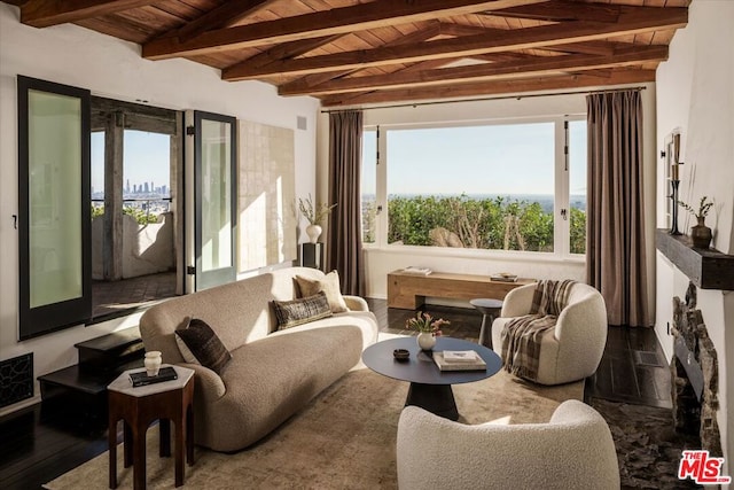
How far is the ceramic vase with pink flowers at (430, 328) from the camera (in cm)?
352.1
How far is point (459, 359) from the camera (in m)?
3.201
